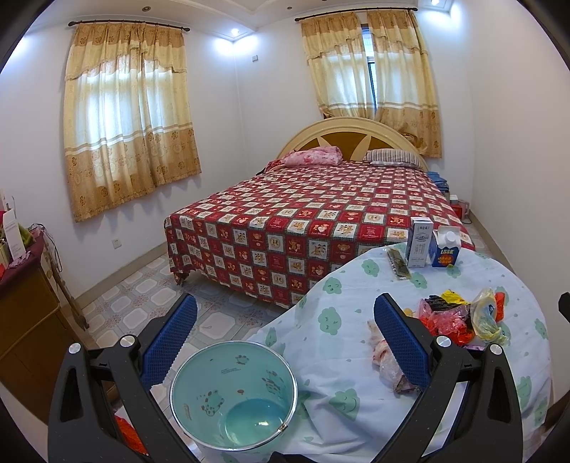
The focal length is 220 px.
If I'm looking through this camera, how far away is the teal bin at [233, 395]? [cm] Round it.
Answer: Approx. 40 centimeters
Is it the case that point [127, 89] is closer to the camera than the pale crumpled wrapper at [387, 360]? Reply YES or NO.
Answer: NO
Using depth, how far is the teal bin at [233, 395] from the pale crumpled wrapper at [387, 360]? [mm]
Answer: Approx. 360 millimeters
